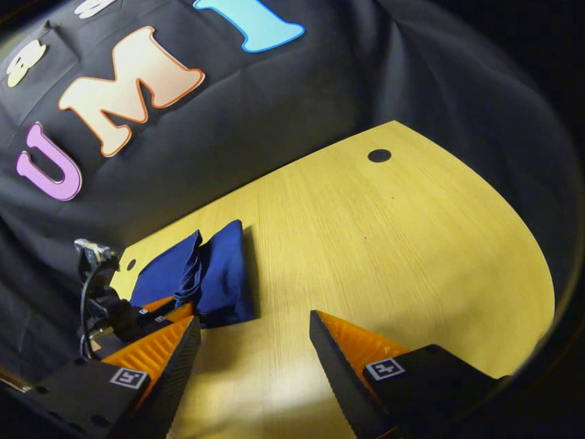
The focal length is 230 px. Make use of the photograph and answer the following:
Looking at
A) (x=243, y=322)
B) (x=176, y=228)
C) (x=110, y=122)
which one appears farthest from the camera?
(x=176, y=228)

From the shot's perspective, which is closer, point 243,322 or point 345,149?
point 243,322

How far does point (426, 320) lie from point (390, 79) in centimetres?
65.3

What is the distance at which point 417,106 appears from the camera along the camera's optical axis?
0.54 metres

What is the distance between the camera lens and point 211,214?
61.5cm

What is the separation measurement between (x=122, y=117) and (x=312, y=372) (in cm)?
72.3

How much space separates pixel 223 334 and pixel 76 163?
26.88 inches

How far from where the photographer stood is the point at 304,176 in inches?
22.17

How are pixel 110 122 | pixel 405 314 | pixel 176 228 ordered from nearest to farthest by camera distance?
pixel 405 314 → pixel 110 122 → pixel 176 228

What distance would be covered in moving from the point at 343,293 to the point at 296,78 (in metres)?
0.53

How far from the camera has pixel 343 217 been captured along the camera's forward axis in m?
0.41

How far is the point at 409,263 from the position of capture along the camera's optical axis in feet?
0.96

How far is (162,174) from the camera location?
0.55 metres

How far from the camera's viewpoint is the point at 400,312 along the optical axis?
0.813 feet

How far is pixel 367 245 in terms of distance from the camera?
34.9cm

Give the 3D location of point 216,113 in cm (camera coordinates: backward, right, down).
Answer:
(-46.7, -17.3, -29.7)

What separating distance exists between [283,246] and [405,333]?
0.920ft

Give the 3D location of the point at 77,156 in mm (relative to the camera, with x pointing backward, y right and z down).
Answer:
(-397, -617, -225)

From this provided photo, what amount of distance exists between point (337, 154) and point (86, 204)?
82.3 centimetres

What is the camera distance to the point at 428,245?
299 mm

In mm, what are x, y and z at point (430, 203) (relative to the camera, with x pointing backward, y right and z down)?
(-348, 255, -33)

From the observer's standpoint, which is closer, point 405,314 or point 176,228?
point 405,314

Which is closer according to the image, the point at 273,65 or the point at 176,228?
the point at 273,65
